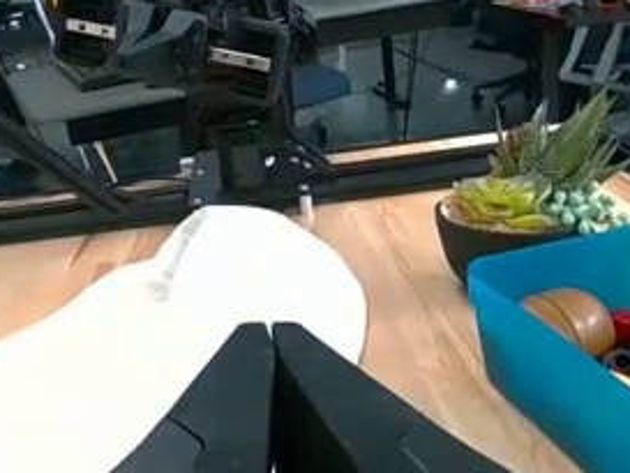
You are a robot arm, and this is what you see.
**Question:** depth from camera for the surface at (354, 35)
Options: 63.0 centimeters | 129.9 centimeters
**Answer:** 129.9 centimeters

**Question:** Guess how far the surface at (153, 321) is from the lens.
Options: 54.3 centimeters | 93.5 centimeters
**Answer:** 54.3 centimeters

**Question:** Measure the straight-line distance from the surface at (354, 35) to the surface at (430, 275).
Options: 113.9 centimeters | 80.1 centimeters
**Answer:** 80.1 centimeters

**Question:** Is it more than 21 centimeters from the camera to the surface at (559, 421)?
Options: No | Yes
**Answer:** Yes

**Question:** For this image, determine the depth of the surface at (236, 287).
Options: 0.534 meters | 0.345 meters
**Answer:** 0.534 meters

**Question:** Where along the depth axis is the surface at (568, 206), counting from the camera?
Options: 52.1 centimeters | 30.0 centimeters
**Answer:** 52.1 centimeters

